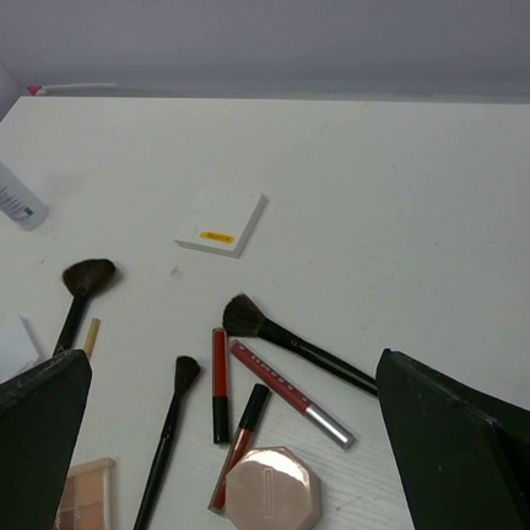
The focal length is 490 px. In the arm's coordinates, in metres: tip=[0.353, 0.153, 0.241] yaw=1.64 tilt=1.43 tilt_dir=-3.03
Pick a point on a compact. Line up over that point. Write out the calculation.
Compact: at (271, 495)
Where the gripper would land: (347, 495)
Gap right in the picture: about -0.048 m
Gap up in the picture: about -0.001 m
Picture right, in the arm's axes = (cos(yaw), sin(yaw)) = (cos(1.64), sin(1.64)) = (-0.069, 0.998)
Picture up, in the arm's axes = (-sin(yaw), cos(yaw)) = (-0.998, -0.069)
Move = gap right * picture right + gap up * picture up = -0.048 * (-0.069, 0.998) + (-0.001) * (-0.998, -0.069) = (0.004, -0.048) m
New position = tip + move = (0.353, 0.153) + (0.004, -0.048) = (0.357, 0.105) m
Length of the move = sqrt(0.004^2 + (-0.048)^2) = 0.048 m
Lined up already (within 0.02 m)? 0.048 >= 0.02, so no
